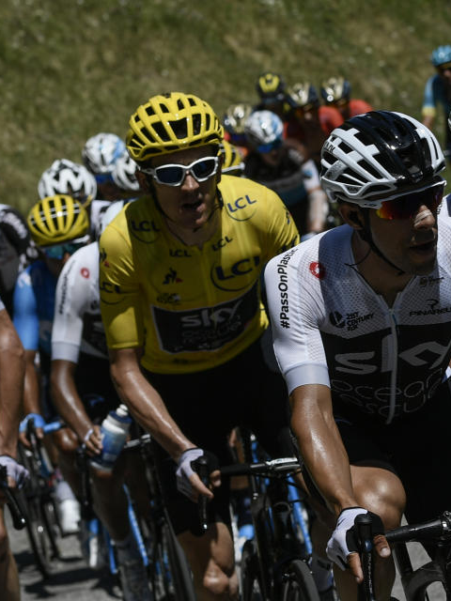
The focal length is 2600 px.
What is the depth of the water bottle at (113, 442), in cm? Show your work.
Endpoints: (122, 404), (103, 471)
True size ~ 35.1 cm
Apparent size = sqrt((122 - 103)**2 + (471 - 404)**2) = 70 px
Distance from the camera = focal length * true size / apparent size = 2600 * 35.1 / 70 = 1303.7 cm
